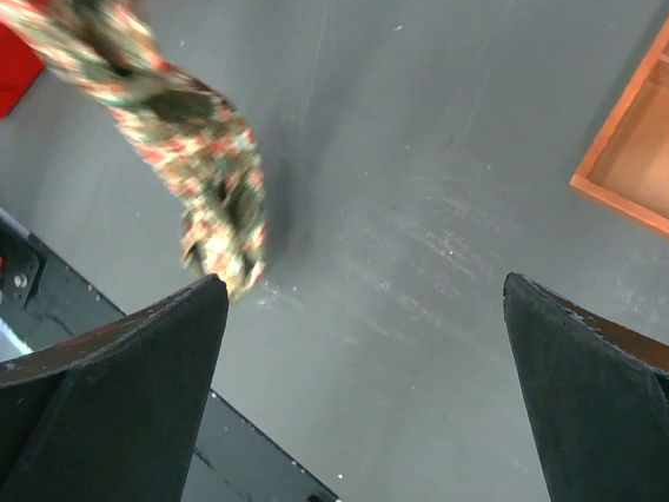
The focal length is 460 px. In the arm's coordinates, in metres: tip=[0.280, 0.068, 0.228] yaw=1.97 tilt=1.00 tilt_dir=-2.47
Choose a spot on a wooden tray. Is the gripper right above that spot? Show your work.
Wooden tray: at (668, 160)
Where the gripper would land: (475, 269)
Error right in the image ≈ 0.127 m
Error up in the image ≈ 0.073 m
Image right, in the arm's axes = (cos(yaw), sin(yaw)) = (cos(1.97), sin(1.97)) = (-0.389, 0.921)
Image up, in the arm's axes = (-sin(yaw), cos(yaw)) = (-0.921, -0.389)
Move = error right · image right + error up · image up = 0.127 · (-0.389, 0.921) + 0.073 · (-0.921, -0.389) = (-0.117, 0.089) m
Target = tip + move = (0.280, 0.068) + (-0.117, 0.089) = (0.163, 0.157) m
Length of the move = √((-0.117)² + 0.089²) = 0.147 m
Lined up (within 0.02 m)? 0.147 ≥ 0.02, so no
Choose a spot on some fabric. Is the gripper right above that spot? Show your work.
Fabric: at (90, 35)
Where the gripper would land: (475, 269)
Error right in the image ≈ -0.160 m
Error up in the image ≈ 0.120 m
Image right, in the arm's axes = (cos(yaw), sin(yaw)) = (cos(1.97), sin(1.97)) = (-0.389, 0.921)
Image up, in the arm's axes = (-sin(yaw), cos(yaw)) = (-0.921, -0.389)
Move = error right · image right + error up · image up = -0.160 · (-0.389, 0.921) + 0.120 · (-0.921, -0.389) = (-0.048, -0.194) m
Target = tip + move = (0.280, 0.068) + (-0.048, -0.194) = (0.232, -0.126) m
Length of the move = √((-0.048)² + (-0.194)²) = 0.200 m
Lined up (within 0.02 m)? 0.200 ≥ 0.02, so no
